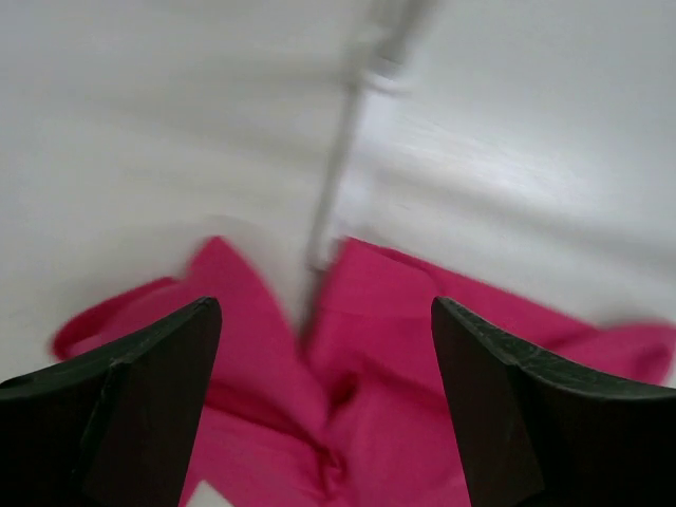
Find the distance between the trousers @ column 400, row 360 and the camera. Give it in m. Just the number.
0.356
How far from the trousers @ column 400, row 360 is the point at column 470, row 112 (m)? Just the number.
0.228
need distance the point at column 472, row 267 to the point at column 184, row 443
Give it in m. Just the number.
0.313
